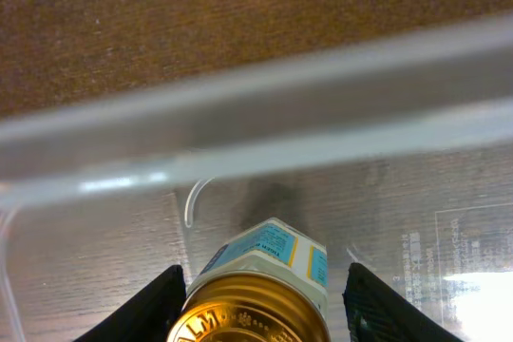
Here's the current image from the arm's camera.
L/R offset to the gold-lidded jar at (245, 307): Left: 0.4 centimeters
